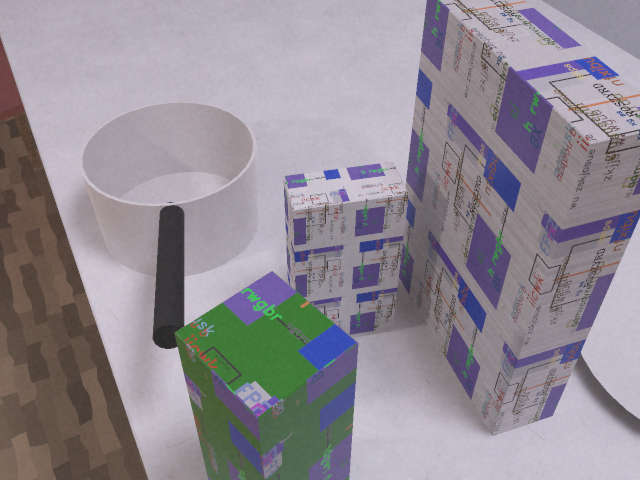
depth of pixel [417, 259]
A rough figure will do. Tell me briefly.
Pixel [417, 259] appears at a camera distance of 24 inches.
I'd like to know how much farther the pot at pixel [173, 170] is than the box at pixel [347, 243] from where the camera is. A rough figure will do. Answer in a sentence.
The pot at pixel [173, 170] sits deeper in the scene than the box at pixel [347, 243], by 10 inches.
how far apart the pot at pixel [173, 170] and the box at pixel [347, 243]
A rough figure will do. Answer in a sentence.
The actual distance between the pot at pixel [173, 170] and the box at pixel [347, 243] is close to 13 inches.
